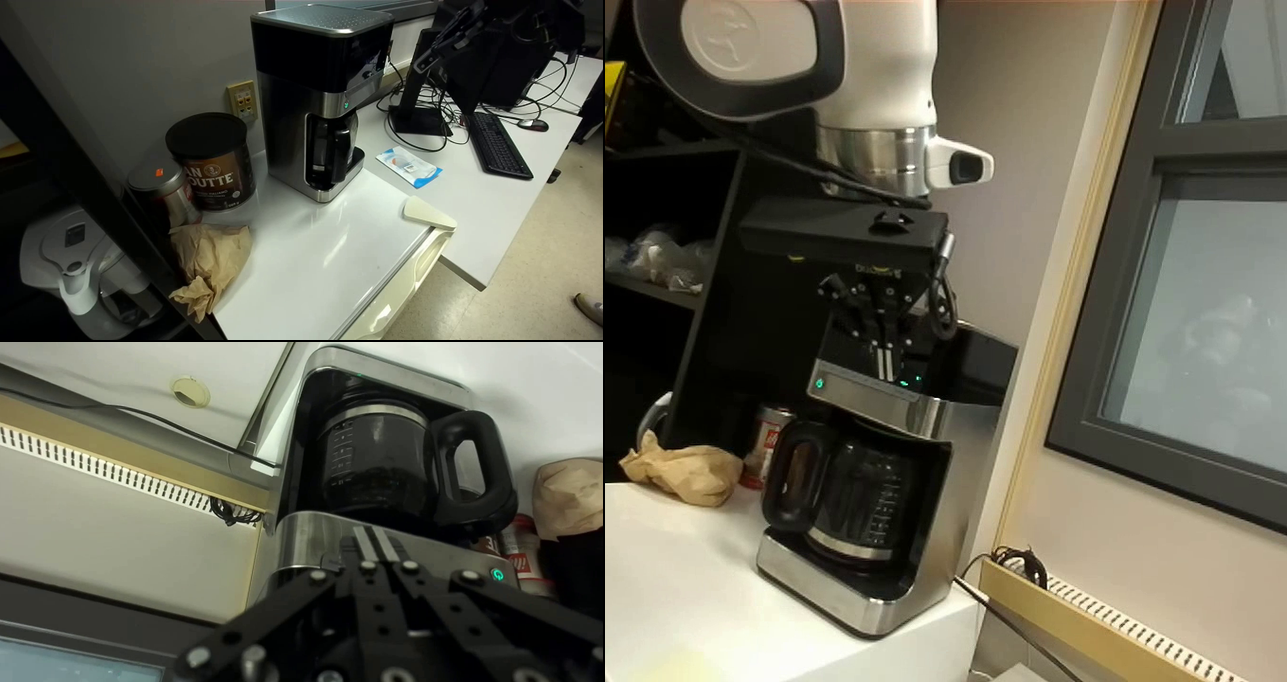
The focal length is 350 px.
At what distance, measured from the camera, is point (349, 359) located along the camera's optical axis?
37.3cm

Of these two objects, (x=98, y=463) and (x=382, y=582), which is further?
(x=98, y=463)

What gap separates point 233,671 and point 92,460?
2.069 feet

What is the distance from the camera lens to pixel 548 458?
18.39 inches

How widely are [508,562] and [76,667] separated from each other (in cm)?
58.3

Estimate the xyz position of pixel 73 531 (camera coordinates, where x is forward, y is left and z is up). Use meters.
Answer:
(0.569, 0.366, -0.032)

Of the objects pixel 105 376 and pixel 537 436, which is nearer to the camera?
pixel 537 436

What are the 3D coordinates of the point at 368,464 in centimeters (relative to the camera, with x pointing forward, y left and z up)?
(32.6, -6.2, 4.4)

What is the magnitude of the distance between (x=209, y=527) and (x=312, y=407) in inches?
14.24

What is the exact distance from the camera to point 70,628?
484mm

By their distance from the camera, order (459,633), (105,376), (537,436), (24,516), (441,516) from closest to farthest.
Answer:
(459,633), (441,516), (537,436), (24,516), (105,376)

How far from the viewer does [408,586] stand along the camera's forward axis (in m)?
0.118

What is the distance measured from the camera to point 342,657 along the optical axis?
0.090m

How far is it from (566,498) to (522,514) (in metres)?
0.107

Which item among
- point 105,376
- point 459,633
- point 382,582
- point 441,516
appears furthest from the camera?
point 105,376

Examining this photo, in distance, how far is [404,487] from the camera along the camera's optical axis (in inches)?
12.45

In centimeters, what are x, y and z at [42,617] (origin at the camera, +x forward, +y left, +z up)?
(47.9, 34.9, -14.2)

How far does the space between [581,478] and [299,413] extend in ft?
1.211

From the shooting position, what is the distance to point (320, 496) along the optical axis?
1.109 feet

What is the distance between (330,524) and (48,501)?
545mm

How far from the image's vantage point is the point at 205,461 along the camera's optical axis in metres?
0.703

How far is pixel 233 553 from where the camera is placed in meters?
0.657

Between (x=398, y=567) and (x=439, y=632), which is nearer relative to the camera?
(x=439, y=632)
